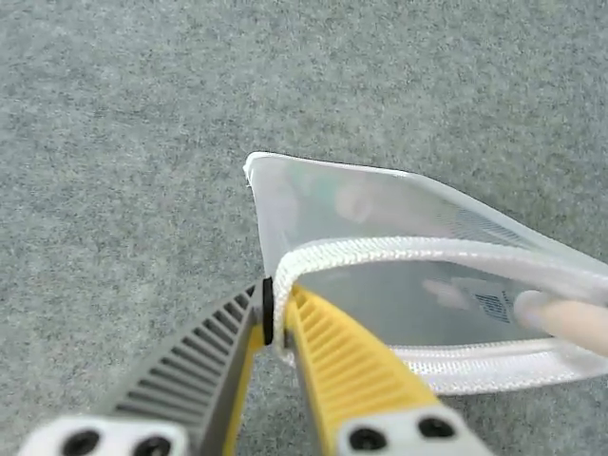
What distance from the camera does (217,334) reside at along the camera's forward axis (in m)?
0.106

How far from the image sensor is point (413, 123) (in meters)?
0.335

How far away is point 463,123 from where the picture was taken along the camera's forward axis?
1.118ft

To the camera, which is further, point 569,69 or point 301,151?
point 569,69

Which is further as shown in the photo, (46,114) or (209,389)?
(46,114)

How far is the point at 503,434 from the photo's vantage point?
0.998 feet

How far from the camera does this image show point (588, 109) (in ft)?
1.178

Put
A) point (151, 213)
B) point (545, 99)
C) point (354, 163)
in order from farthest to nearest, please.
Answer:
point (545, 99)
point (354, 163)
point (151, 213)

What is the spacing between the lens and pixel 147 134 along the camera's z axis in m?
0.305

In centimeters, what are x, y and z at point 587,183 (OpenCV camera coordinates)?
(23.6, -3.1, 34.7)

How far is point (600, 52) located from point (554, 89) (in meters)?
0.064

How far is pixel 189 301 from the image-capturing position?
0.951ft

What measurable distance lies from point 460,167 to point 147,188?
23.3 cm

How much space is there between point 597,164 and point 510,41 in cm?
12.3

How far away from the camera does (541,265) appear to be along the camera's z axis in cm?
14.1

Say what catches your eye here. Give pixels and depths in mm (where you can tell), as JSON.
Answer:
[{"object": "grey felt table", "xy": [115, 115], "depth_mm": 304}, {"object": "pouch", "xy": [380, 238]}, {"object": "small barcode label", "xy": [492, 305]}]

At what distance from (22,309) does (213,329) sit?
22.9 centimetres

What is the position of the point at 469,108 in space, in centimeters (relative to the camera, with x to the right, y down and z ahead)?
(14.0, -9.1, 34.4)
